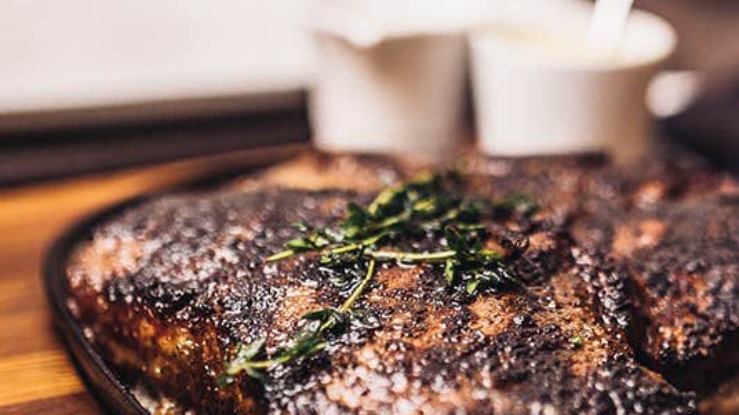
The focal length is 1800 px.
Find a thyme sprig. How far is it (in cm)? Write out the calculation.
Position in the image: (396, 241)
Edge pixels: (217, 377), (525, 199)
Size in the image = √((525 - 217)² + (377 - 199)²) = 356 px
True size ≈ 9.9 cm
Distance from the camera = focal length × true size / size in the image = 1800 × 9.9 / 356 = 50.1 cm
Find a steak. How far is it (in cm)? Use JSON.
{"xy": [451, 357], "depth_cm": 45.5}
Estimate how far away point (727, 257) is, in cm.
52.2
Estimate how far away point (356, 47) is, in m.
0.638
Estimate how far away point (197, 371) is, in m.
0.489
